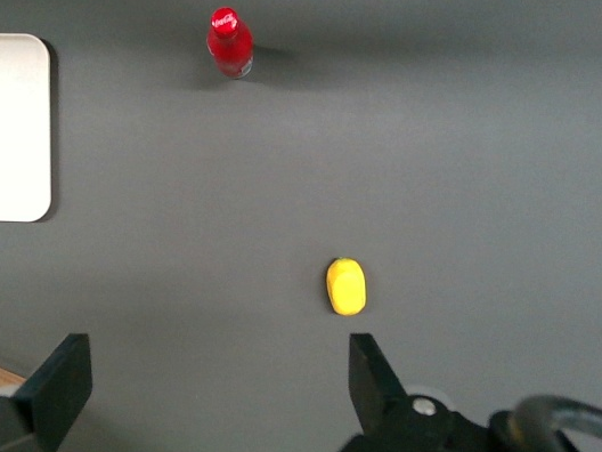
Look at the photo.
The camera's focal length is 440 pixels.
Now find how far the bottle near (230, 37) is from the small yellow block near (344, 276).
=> 343 mm.
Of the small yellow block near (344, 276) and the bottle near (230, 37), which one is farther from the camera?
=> The small yellow block.
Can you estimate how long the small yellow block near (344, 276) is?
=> 77 mm.
